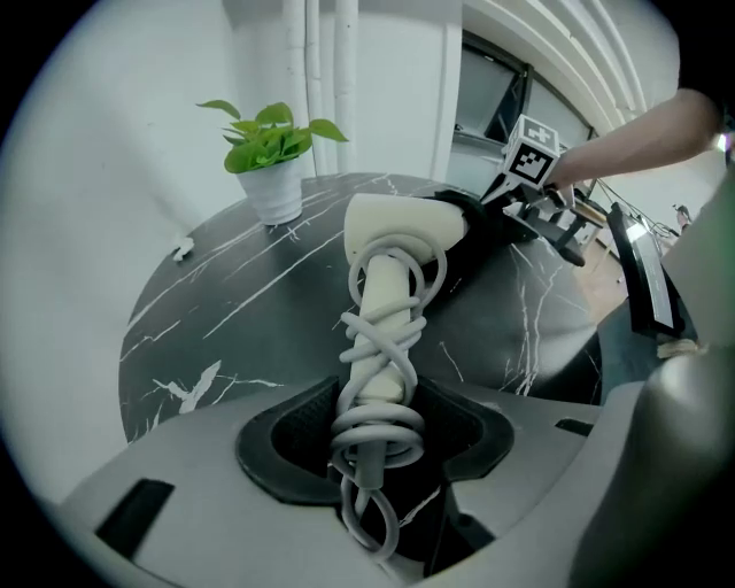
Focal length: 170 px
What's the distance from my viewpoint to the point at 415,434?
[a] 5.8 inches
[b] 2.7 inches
[b] 2.7 inches
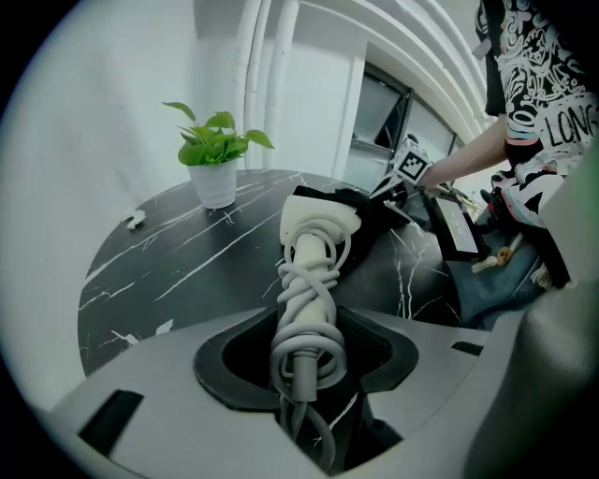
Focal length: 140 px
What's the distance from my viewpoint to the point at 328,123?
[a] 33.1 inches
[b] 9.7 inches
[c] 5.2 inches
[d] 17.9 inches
[a] 33.1 inches
